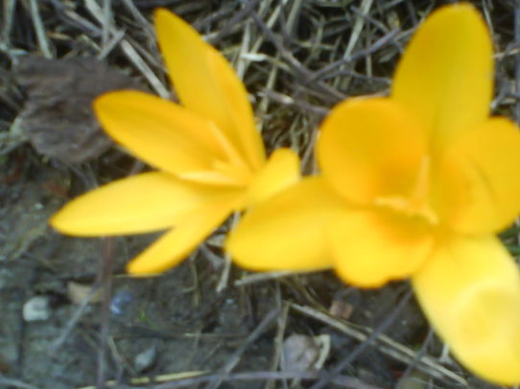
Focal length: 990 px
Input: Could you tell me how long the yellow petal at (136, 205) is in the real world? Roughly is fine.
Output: About 30 mm.
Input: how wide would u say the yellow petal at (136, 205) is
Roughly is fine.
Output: About 9 mm.
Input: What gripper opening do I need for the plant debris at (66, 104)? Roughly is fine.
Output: About 18 mm.
